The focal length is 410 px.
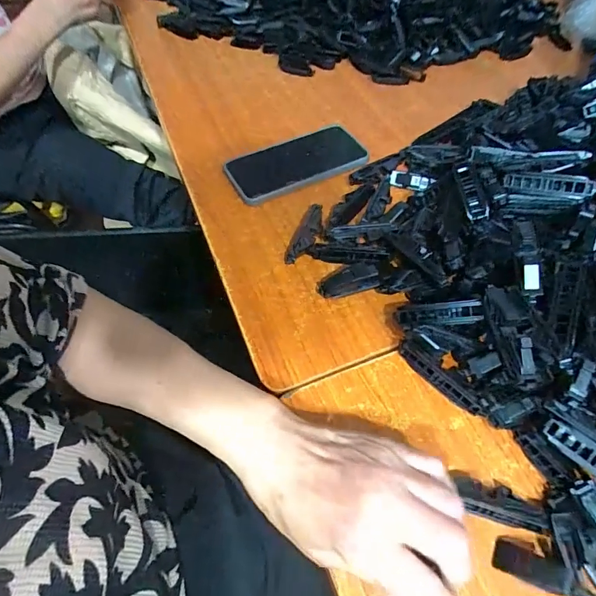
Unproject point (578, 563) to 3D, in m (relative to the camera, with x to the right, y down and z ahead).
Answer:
(0.180, 0.170, 0.274)

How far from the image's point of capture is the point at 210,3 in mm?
665

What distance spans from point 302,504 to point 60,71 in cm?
78.9

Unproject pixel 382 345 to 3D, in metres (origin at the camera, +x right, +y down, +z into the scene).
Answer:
(0.074, 0.041, 0.363)

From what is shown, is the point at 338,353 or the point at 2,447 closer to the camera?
the point at 2,447

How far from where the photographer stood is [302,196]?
0.462 meters

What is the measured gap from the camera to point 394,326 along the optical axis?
37.3 cm

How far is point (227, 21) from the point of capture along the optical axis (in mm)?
647

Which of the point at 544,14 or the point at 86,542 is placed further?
the point at 544,14

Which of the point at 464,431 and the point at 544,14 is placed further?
the point at 544,14

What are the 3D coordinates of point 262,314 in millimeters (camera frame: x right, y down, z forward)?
(-33, 14, 379)

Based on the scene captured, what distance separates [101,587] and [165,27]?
808 millimetres

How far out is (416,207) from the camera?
0.428 meters

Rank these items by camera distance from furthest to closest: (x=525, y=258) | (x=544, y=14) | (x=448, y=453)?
(x=544, y=14) → (x=525, y=258) → (x=448, y=453)

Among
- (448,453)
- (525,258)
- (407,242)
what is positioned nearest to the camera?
(448,453)

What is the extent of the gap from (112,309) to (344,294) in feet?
0.665

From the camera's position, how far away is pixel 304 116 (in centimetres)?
54.7

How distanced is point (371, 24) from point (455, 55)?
14.8 cm

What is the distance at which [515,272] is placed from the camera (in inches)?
13.45

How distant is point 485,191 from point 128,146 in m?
0.738

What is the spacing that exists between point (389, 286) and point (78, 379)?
273 millimetres

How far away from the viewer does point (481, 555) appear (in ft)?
0.921

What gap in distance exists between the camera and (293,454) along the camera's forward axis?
0.264 m
